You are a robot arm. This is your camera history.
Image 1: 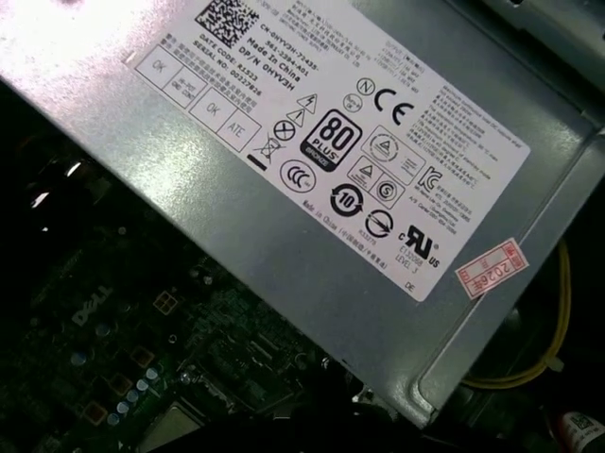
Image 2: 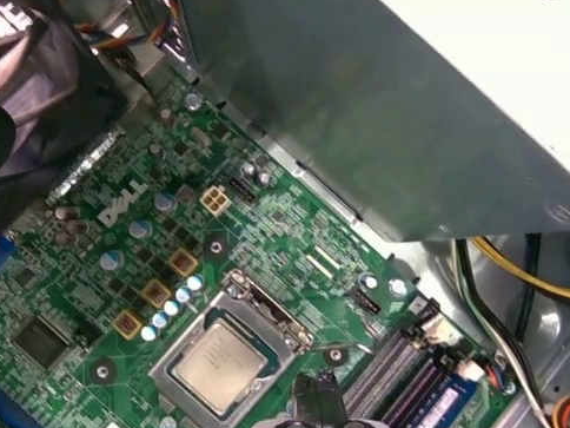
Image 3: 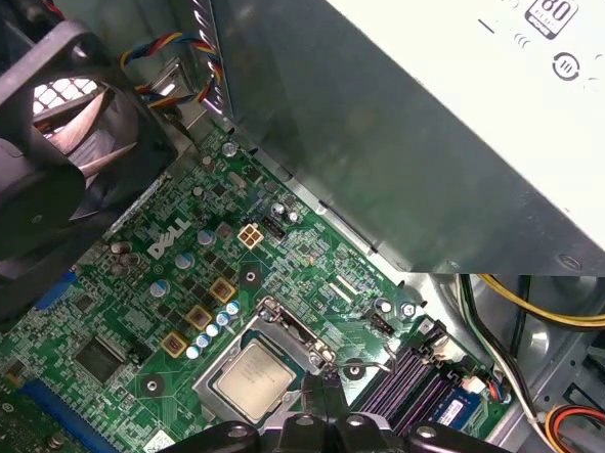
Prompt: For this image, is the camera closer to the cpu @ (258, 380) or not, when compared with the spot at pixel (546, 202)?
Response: No.

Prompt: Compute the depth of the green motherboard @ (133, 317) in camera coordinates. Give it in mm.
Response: About 210mm.

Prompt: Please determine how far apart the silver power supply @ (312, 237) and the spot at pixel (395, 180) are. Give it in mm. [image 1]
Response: About 22mm.

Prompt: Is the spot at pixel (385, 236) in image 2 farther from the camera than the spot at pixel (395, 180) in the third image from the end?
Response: Yes.

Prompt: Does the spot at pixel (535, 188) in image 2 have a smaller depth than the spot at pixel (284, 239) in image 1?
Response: No.

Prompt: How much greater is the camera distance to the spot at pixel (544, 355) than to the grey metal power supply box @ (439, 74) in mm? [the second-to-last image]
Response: About 147mm.

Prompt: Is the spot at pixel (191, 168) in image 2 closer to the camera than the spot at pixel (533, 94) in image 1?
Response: No.

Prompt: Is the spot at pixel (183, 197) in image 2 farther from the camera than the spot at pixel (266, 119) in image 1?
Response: Yes.

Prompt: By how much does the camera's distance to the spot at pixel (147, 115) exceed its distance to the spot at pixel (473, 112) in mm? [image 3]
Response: About 49mm.

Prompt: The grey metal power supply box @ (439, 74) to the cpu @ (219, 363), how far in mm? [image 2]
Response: About 163mm.

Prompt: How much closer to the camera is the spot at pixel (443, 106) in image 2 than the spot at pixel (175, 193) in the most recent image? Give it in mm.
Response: 119mm.

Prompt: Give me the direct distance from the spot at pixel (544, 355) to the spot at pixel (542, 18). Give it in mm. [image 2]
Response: About 205mm.

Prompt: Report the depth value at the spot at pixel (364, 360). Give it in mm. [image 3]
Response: About 220mm.

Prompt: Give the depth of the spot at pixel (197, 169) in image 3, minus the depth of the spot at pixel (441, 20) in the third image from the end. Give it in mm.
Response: 137mm.

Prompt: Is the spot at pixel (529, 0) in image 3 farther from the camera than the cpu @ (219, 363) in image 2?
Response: No.

